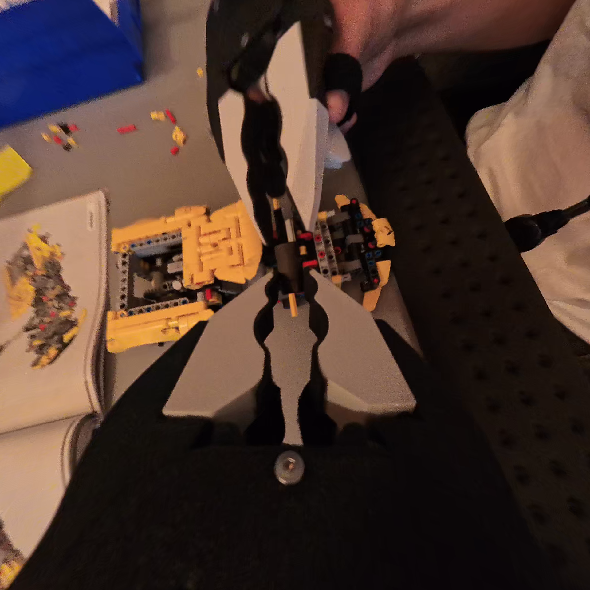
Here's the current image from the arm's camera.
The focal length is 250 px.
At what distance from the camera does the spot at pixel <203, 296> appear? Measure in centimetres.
20.2 cm, roughly.

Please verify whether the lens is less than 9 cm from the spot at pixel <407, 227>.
Nope.

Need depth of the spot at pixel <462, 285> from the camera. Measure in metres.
The camera is 0.201 m from the spot at pixel <462, 285>.

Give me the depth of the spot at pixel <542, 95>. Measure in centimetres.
Estimated at 23.3 cm.

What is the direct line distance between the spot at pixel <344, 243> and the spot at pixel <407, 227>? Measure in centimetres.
Somewhere around 5.7 cm.

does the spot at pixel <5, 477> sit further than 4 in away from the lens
Yep.

